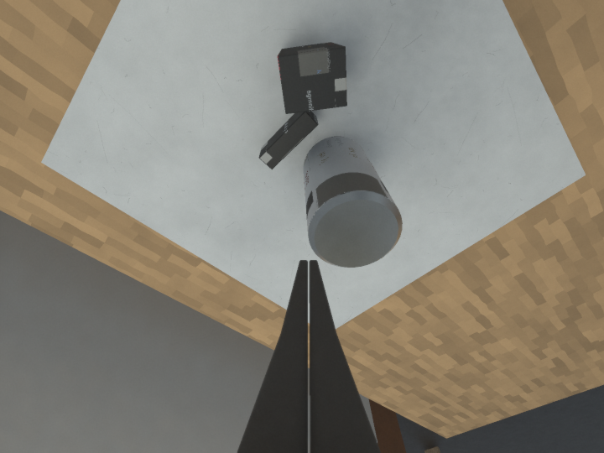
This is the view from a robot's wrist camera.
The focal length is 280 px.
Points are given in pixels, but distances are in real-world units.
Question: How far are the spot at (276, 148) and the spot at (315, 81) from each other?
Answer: 87 millimetres

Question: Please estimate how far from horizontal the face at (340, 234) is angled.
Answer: 0 deg

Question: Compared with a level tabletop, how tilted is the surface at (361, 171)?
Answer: 90 deg

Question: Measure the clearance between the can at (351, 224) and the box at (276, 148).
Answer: 18 millimetres

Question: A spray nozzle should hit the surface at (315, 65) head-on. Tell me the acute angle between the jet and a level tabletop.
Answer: 90 deg

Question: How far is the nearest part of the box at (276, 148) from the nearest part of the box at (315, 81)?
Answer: 11 millimetres

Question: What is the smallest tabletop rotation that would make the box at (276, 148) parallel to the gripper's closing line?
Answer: 43 deg

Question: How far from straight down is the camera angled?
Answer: 35 deg

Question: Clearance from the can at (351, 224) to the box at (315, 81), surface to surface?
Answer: 44 millimetres

